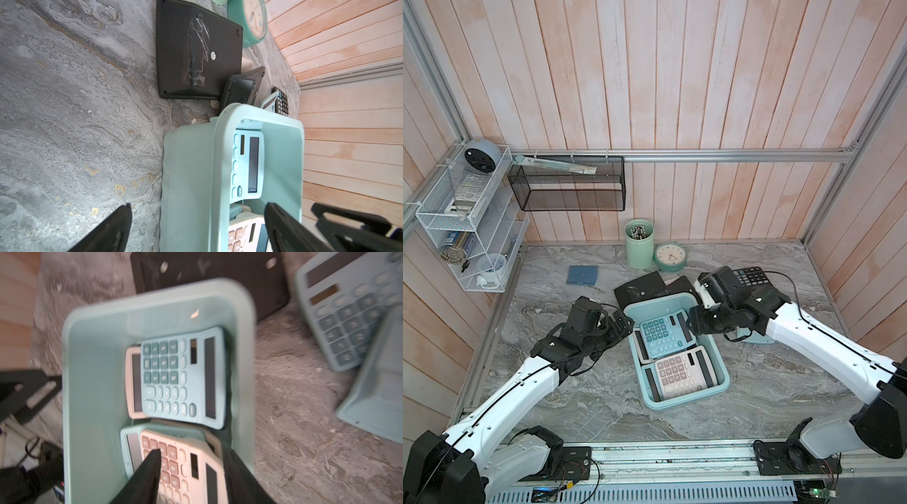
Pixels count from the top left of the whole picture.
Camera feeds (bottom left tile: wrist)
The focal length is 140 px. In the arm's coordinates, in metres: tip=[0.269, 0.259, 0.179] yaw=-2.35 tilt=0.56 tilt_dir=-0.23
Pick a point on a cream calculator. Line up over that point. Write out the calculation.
Cream calculator: pixel (133, 382)
Spot straight below the gripper: (216, 418)
Offset right in the image ≈ -0.137 m
Offset up in the image ≈ 0.040 m
Image right, in the arm's axes = (cos(yaw), sin(yaw)) = (cos(-2.35), sin(-2.35)) = (-0.703, -0.711)
Image up, in the arm's axes = (-sin(yaw), cos(yaw)) = (0.711, -0.703)
Move = offset right × image right + offset up × image up = -0.137 × (-0.703, -0.711) + 0.040 × (0.711, -0.703) = (0.125, 0.069) m
Goal = tip + move = (0.269, 0.259) + (0.125, 0.069) = (0.394, 0.328) m
Length of the move = √(0.125² + 0.069²) = 0.143 m
Lined up to begin with (within 0.02 m)? 0.143 ≥ 0.02, so no
